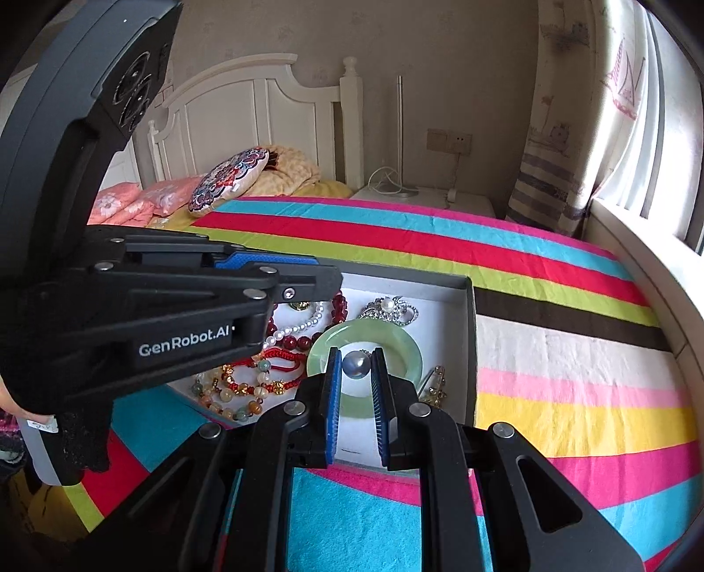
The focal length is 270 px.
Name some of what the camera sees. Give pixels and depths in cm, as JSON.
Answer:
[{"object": "striped bedspread", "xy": [572, 396], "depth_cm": 15.3}, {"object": "grey pearl", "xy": [355, 365], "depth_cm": 12.4}]

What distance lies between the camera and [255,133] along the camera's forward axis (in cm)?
109.6

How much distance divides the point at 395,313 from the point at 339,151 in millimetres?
1027

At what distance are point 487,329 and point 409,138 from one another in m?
0.966

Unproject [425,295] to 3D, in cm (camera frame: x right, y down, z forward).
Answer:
(6.6, 0.4, 24.5)

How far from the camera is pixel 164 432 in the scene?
5.79 inches

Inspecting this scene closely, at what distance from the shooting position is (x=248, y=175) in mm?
845

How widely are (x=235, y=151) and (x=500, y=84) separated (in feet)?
4.178

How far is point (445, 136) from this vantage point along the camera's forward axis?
88.7 centimetres

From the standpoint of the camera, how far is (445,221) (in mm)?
404

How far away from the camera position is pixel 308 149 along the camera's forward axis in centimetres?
107.8

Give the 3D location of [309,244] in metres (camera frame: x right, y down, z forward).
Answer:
(-0.059, -0.063, 0.359)

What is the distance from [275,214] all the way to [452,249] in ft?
0.996

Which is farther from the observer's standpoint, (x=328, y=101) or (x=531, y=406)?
(x=328, y=101)

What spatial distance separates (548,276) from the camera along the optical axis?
11.04 inches

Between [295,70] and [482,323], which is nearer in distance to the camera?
[482,323]

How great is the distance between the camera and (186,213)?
40.67 inches

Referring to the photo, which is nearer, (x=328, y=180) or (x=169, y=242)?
(x=169, y=242)
